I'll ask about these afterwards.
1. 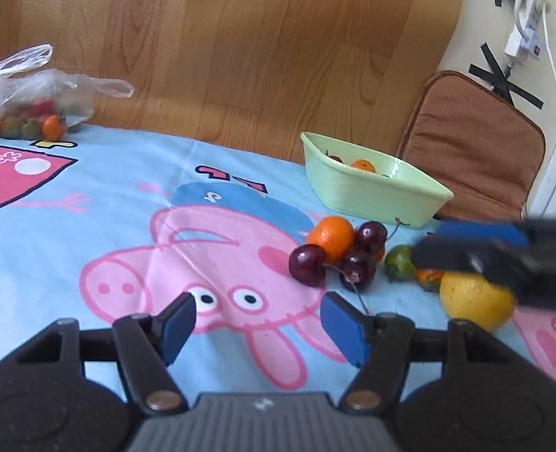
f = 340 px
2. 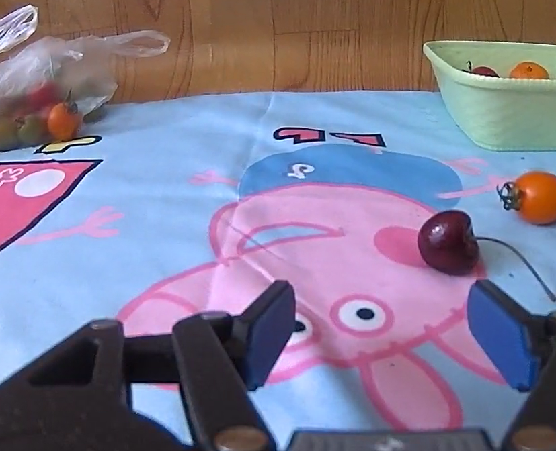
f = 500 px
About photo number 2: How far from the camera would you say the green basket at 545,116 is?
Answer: 28.9 centimetres.
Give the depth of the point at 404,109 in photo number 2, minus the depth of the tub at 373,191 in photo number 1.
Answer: 6.8 centimetres.
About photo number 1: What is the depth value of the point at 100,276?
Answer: 17.9 centimetres.
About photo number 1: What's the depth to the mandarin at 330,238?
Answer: 24.0 centimetres.
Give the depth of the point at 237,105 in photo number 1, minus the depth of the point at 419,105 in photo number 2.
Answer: 9.2 centimetres.
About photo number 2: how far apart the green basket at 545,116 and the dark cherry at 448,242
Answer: 15.5 centimetres.
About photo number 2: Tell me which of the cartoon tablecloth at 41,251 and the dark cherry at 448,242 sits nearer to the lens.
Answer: The dark cherry.
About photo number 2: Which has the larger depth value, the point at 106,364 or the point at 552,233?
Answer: The point at 552,233.
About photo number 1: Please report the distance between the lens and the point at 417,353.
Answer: 9.1 centimetres.
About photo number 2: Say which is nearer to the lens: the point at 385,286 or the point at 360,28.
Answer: The point at 385,286.
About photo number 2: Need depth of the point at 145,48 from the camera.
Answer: 47.9 centimetres.
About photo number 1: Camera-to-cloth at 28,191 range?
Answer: 22.8 centimetres.
